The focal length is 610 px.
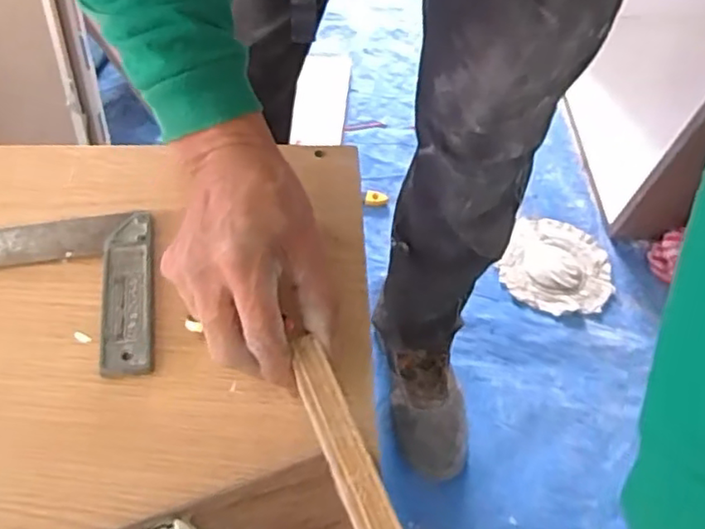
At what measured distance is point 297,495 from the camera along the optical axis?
0.34 metres

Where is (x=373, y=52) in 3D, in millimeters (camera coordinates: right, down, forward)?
(45, -509, 1458)

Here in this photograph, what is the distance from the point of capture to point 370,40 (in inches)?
58.42

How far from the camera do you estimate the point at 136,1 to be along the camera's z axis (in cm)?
33.4

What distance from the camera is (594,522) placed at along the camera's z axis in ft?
3.23

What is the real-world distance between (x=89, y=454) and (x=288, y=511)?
0.413 feet

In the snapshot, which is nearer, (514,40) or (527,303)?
(514,40)

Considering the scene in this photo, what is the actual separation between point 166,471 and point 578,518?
2.593ft

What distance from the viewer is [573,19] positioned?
1.772 feet

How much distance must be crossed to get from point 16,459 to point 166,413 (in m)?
0.09

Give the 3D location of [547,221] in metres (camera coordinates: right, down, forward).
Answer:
(0.359, -0.088, 1.250)

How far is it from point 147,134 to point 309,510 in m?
1.15

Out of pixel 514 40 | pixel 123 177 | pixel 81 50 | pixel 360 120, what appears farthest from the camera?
pixel 360 120

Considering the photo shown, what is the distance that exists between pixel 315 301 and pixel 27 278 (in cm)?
21.6

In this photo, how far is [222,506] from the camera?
1.107 ft

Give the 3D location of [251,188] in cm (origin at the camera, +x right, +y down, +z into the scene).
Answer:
(-6.1, -4.5, 35.6)

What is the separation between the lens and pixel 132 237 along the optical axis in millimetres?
427

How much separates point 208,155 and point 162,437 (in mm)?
175

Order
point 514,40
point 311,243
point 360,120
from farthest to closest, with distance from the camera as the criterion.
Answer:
point 360,120, point 514,40, point 311,243

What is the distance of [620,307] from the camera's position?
3.895ft

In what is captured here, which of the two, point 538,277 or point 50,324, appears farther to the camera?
point 538,277

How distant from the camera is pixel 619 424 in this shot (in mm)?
1057

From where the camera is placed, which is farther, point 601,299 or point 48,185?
point 601,299
